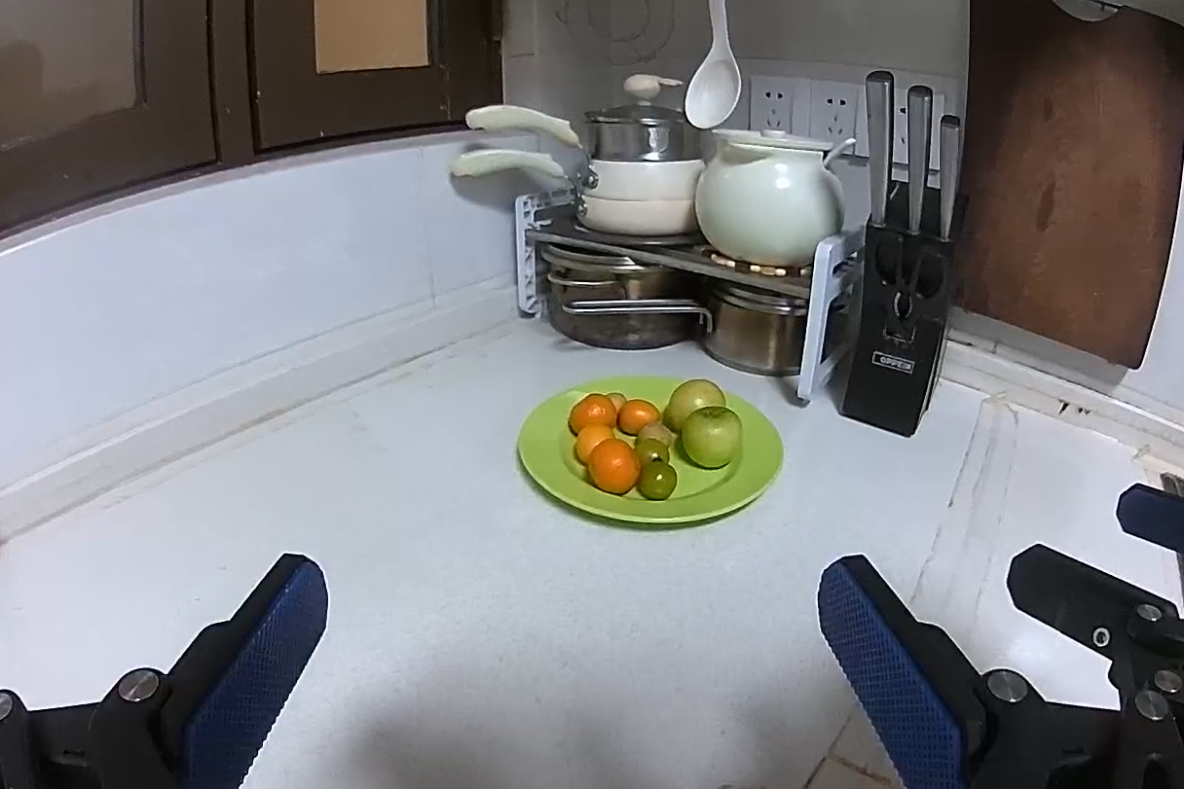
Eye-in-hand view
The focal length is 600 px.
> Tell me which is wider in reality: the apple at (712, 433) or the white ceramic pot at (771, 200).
The white ceramic pot.
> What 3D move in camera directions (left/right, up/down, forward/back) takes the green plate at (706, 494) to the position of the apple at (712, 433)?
Right 0.9cm; up 4.4cm; forward 2.5cm.
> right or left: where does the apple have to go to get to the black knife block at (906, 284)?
Right.
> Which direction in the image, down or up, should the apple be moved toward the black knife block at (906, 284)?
Up.
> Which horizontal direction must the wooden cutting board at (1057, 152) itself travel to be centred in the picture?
Left.
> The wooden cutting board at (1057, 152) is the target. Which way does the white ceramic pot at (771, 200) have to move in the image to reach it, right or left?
Right.
